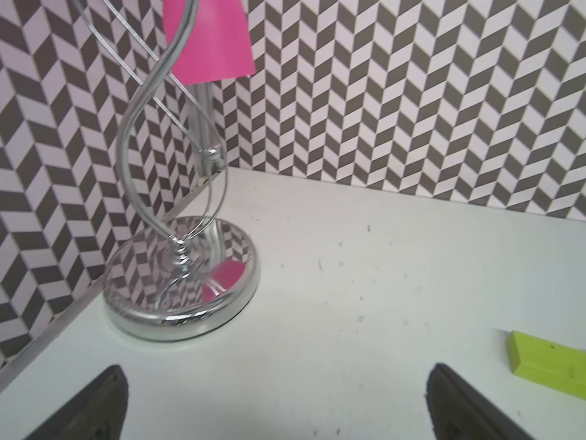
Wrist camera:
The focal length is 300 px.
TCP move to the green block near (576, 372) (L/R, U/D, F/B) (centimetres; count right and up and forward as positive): [22, -11, 7]
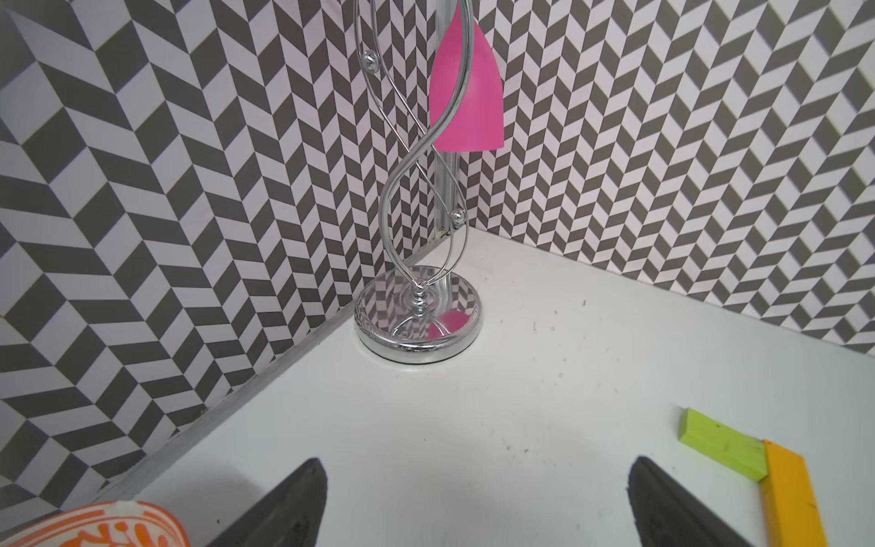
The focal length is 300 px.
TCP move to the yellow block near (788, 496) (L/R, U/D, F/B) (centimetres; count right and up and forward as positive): [25, -15, 8]
